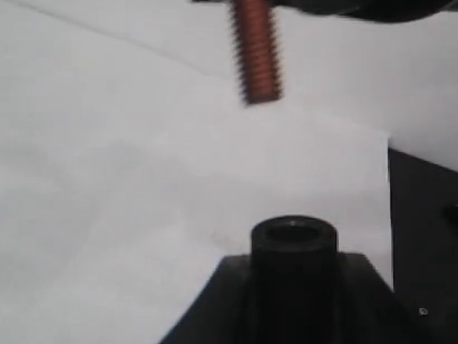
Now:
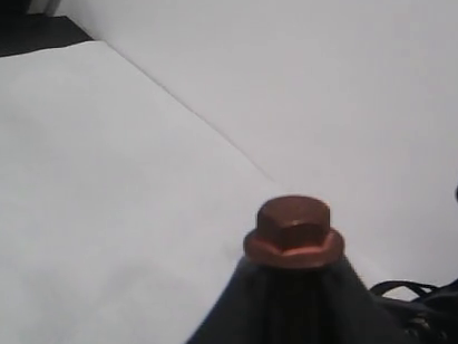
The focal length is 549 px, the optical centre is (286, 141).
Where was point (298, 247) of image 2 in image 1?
moved
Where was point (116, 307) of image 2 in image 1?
[69, 268]
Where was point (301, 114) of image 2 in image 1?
[193, 15]
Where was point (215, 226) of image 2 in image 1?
[148, 156]
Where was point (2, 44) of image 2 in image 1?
out of view
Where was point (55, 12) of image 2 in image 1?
out of view
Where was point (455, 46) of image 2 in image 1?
out of view
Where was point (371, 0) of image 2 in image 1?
out of view
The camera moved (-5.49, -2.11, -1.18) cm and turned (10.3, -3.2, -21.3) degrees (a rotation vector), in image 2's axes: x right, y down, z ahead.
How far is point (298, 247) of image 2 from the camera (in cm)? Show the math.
Same point in image 1: it moved, so can't triangulate
Estimated depth ≈ 10.3 cm
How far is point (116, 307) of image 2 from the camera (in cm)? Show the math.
Same point in image 1: (69, 268)
Lens distortion: small
With the camera's turn undone = (69, 268) rotated by (-10.3, 3.2, 21.3) degrees = (44, 285)
Shift in x = 44 - 116 = -72 px
Pixels from centre = 44 - 286 = -242 px
Depth = (focal length * move right - pixels from centre * move ahead) / shift = (549 * (-5.49) - (-242) * (-1.18)) / (-72) = (-3014.01 - 285.56) / (-72) = -3299.57 / (-72) = 45.8 cm
